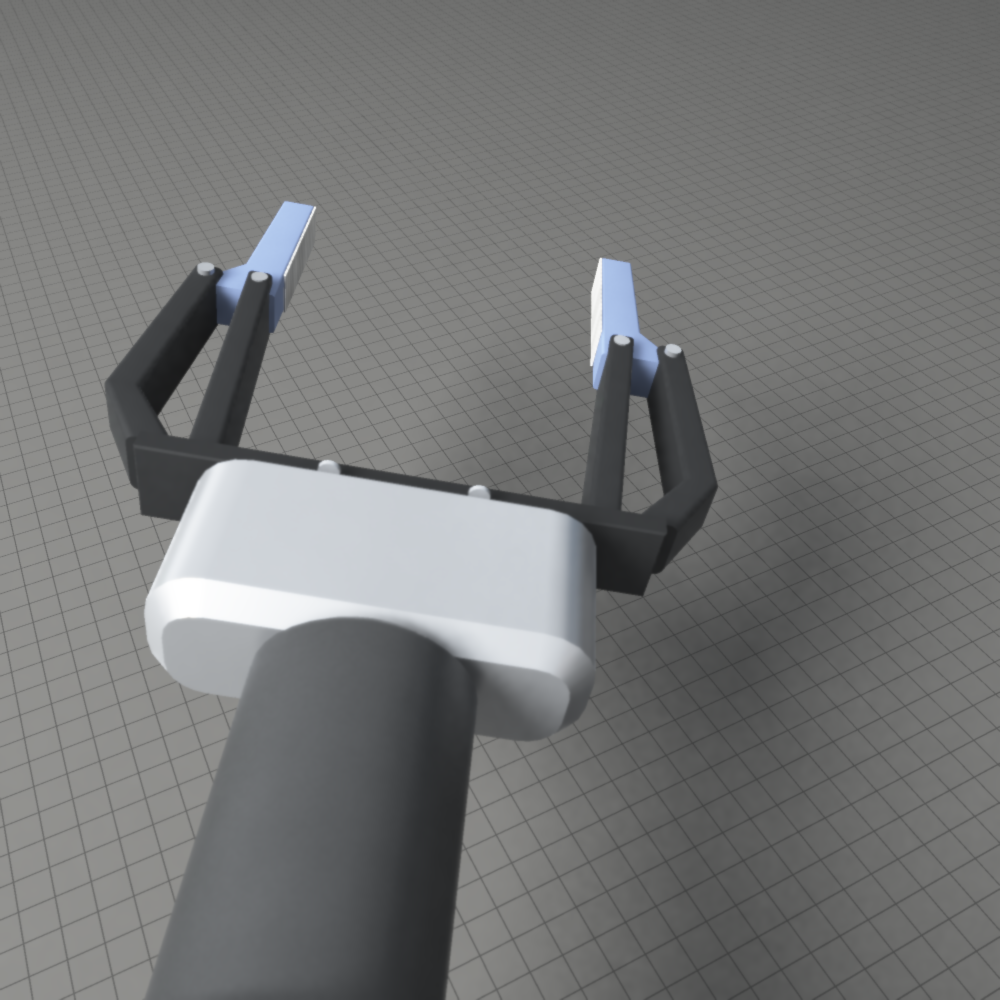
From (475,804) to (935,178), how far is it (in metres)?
0.47

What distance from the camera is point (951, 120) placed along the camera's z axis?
2.126 feet

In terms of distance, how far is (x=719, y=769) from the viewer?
303 millimetres

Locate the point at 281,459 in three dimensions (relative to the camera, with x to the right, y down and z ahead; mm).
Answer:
(-49, -9, 233)

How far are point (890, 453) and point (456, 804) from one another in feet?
0.95

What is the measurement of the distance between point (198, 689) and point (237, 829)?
5.7cm

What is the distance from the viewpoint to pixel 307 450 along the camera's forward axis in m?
0.41

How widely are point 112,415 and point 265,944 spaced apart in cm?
14.5

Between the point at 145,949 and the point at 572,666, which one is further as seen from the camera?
the point at 145,949

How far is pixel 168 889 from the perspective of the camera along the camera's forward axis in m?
0.28

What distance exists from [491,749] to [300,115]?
497 millimetres

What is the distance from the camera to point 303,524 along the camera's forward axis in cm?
21.1

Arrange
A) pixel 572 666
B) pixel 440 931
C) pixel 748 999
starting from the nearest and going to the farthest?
pixel 440 931 → pixel 572 666 → pixel 748 999

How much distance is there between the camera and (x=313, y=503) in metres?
0.21

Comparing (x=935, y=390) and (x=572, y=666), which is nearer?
(x=572, y=666)

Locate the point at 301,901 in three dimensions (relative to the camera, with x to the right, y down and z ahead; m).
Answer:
(-0.029, 0.058, 0.148)

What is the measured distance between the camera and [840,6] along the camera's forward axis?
32.05 inches

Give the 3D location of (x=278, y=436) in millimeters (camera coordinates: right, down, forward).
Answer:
(-90, -26, 420)

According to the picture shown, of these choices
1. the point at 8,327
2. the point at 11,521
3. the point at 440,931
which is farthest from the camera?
the point at 8,327

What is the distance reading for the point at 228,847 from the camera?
15.8cm

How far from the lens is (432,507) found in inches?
8.67

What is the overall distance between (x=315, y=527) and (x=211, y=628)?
2.9cm
